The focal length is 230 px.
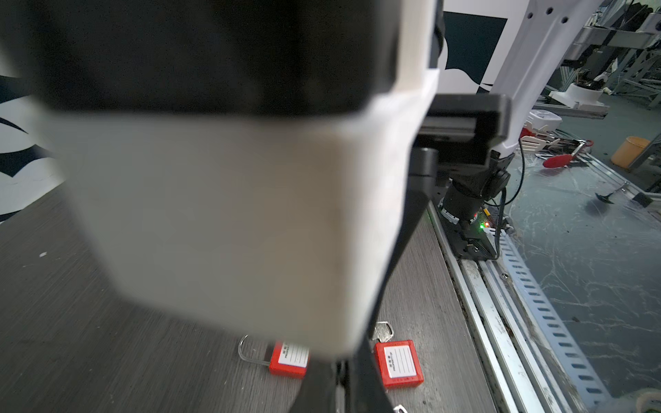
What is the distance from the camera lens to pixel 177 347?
10.34 inches

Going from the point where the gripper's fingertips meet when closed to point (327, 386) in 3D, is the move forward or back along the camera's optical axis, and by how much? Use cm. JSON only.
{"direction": "back", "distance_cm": 3.3}

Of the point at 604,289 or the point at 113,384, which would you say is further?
the point at 604,289

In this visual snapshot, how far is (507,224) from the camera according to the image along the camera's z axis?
453mm

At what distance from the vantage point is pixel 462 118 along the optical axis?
0.271ft

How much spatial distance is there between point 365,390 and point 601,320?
46.5cm

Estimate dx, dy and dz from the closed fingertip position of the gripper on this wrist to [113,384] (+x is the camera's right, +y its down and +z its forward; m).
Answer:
(-0.228, 0.127, 0.140)

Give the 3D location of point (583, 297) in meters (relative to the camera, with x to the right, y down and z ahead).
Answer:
(0.370, 0.144, 0.349)

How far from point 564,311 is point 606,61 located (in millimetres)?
1096

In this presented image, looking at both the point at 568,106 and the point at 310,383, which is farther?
the point at 568,106

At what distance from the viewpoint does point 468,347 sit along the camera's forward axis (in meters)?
0.29

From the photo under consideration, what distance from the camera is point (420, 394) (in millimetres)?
251

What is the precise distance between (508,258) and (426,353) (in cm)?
22.8

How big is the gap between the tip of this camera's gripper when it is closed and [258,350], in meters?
0.23

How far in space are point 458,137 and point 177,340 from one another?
343mm

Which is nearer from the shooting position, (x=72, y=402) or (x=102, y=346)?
(x=72, y=402)

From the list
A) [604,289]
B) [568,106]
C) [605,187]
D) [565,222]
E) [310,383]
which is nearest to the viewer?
[310,383]

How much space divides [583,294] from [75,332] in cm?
68.1

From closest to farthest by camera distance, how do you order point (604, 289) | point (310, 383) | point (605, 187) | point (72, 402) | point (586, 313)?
point (310, 383), point (72, 402), point (586, 313), point (604, 289), point (605, 187)

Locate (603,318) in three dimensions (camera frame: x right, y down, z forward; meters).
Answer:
(0.375, 0.162, 0.327)

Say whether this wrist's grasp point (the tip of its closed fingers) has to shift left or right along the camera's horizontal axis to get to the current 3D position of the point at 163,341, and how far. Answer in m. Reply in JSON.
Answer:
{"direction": "left", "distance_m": 0.202}

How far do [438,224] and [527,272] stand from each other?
0.15m

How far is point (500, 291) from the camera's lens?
34.8 centimetres

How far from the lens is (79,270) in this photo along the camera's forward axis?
31.5cm

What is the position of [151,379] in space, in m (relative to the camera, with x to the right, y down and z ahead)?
(-0.196, 0.177, 0.240)

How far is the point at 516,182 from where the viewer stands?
564mm

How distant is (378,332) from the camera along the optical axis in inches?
11.52
